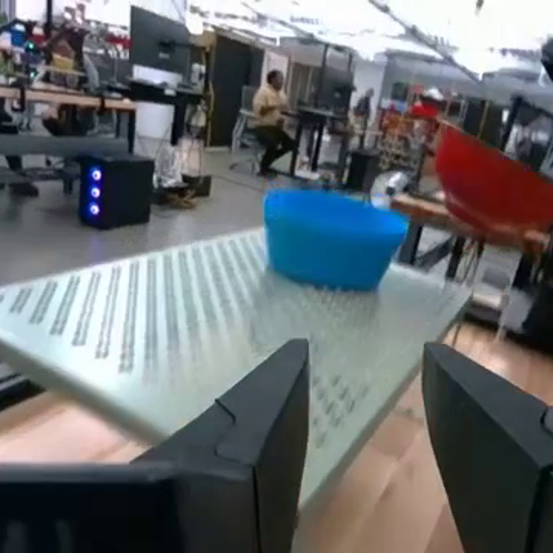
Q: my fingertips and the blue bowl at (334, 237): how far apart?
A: About 25.1 cm
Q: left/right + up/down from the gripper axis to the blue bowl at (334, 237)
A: 0.7 cm to the left, then 3.7 cm down
